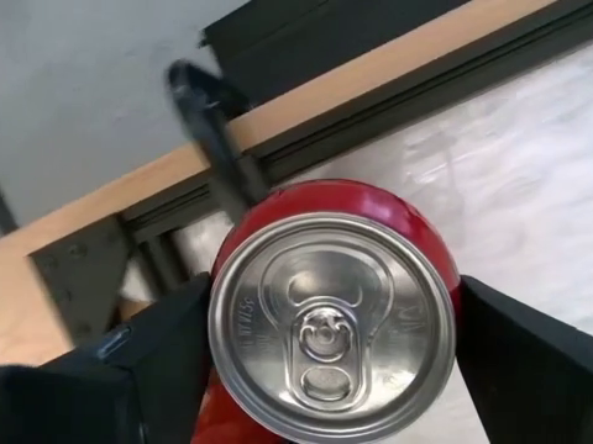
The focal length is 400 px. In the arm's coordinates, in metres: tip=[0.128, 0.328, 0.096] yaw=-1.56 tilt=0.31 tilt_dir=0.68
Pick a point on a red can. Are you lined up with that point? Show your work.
Red can: at (331, 323)
Going straight down, the gripper lands at: (319, 295)
Error right in the image ≈ 0.005 m
Error up in the image ≈ -0.001 m
Image right, in the arm's axes = (cos(yaw), sin(yaw)) = (cos(-1.56), sin(-1.56)) = (0.011, -1.000)
Image up, in the arm's axes = (-sin(yaw), cos(yaw)) = (1.000, 0.011)
Move = error right * image right + error up * image up = 0.005 * (0.011, -1.000) + (-0.001) * (1.000, 0.011) = (-0.001, -0.005) m
Goal = tip + move = (0.128, 0.328) + (-0.001, -0.005) = (0.127, 0.323) m
Distance to move = sqrt((-0.001)^2 + (-0.005)^2) = 0.005 m
Lined up (within 0.02 m)? 0.005 < 0.02, so yes
